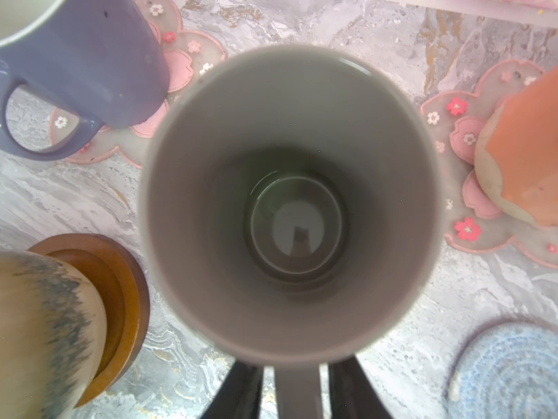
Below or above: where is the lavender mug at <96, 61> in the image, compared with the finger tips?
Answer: In the image, the lavender mug at <96, 61> is above the finger tips.
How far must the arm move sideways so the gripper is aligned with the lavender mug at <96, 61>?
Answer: Looks like 4.4 inches left.
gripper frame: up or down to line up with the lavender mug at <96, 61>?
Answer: You'd move up.
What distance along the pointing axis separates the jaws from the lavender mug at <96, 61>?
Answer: Approximately 3.4 inches.
